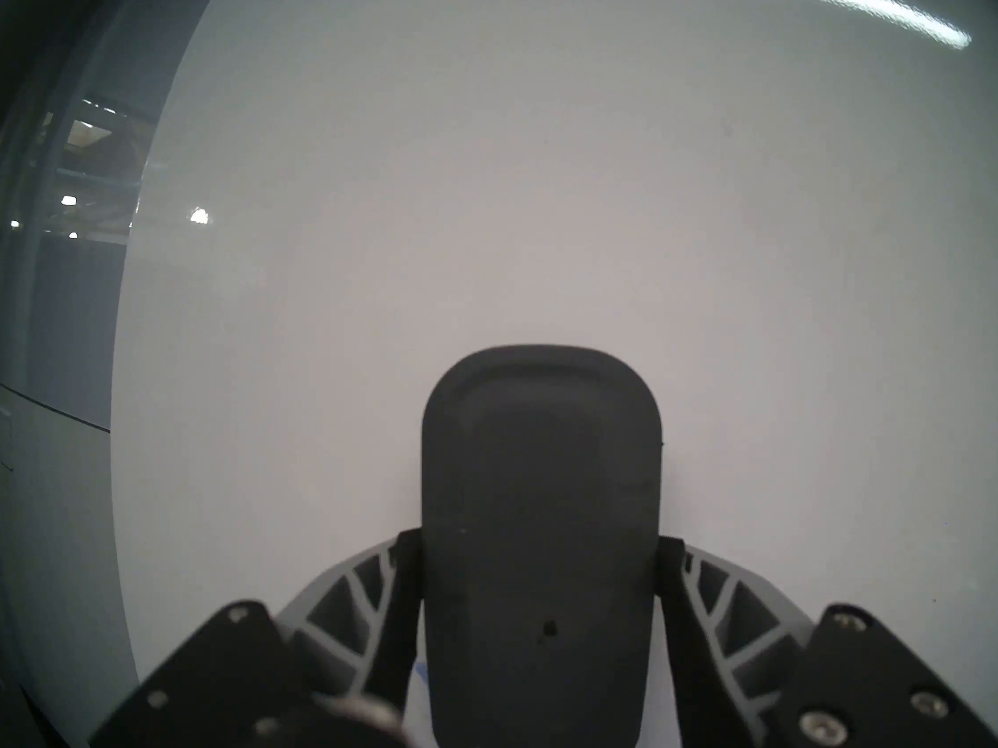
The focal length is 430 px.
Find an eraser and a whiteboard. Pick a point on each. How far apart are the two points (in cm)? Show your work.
Eraser: at (538, 480), depth ≈ 10.5 cm
Whiteboard: at (534, 205), depth ≈ 15.5 cm
Gap in the image plane ≈ 9.6 cm
Depth gap = 15.5 - 10.5 = 5.0 cm
Distance = √(gap in the image plane² + depth gap²) = √(9.6² + 5.0²) = 10.8 cm
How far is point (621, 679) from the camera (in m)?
0.111
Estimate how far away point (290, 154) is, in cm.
15.1
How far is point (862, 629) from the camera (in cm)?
6.6
